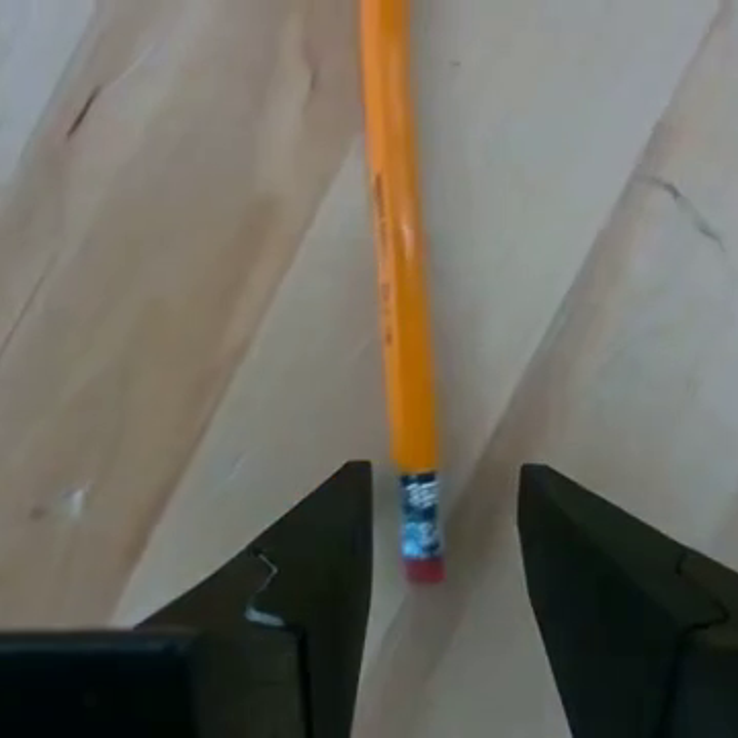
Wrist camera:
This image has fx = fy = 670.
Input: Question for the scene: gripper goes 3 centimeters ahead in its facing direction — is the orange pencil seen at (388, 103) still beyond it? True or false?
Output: false
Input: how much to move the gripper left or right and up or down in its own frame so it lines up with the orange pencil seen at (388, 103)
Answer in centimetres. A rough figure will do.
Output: left: 1 and up: 6
